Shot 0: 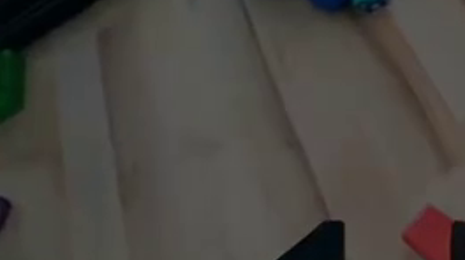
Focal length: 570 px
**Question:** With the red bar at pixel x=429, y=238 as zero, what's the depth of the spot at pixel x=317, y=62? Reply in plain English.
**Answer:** The spot at pixel x=317, y=62 is farther by 11.3 cm.

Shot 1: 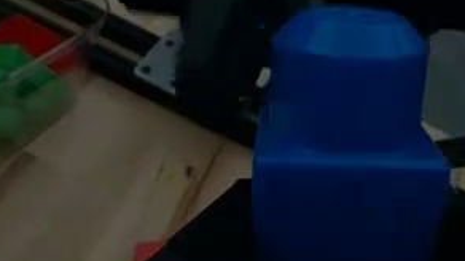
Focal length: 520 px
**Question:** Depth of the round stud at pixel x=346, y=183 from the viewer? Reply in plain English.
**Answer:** That's 8.0 cm.

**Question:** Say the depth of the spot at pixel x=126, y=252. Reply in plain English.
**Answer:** 41.2 cm.

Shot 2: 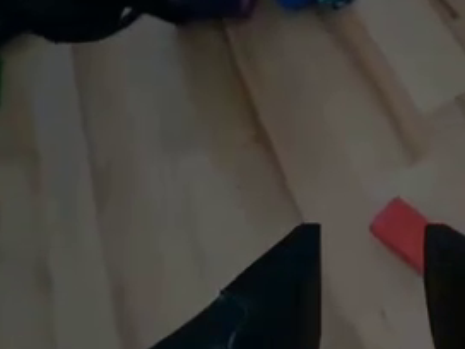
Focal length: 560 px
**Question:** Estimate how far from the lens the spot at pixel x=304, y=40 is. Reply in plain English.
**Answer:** I'd estimate 39.2 cm.

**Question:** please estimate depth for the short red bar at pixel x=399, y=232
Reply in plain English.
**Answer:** The short red bar at pixel x=399, y=232 sits about 28.8 cm away.

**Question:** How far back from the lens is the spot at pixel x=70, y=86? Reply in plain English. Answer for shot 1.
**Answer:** The spot at pixel x=70, y=86 sits about 47.0 cm away.

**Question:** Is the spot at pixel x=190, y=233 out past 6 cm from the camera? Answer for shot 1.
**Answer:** yes

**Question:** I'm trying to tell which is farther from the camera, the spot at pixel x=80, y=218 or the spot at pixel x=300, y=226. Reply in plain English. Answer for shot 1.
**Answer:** The spot at pixel x=80, y=218, by depth.

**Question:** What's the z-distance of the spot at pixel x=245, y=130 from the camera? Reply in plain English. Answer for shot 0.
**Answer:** It's 40.3 cm away.

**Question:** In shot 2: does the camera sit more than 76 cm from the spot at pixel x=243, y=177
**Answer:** no

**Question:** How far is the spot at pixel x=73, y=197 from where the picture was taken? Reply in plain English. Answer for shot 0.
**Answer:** I'd say 46.1 cm.

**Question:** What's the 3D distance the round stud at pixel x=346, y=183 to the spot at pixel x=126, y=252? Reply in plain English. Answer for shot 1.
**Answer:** The distance is about 35.7 cm.

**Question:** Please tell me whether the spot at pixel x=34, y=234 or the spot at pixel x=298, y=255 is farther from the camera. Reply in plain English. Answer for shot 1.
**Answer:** The spot at pixel x=34, y=234 is further.

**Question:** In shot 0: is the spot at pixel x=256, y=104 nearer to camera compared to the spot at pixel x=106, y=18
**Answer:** yes

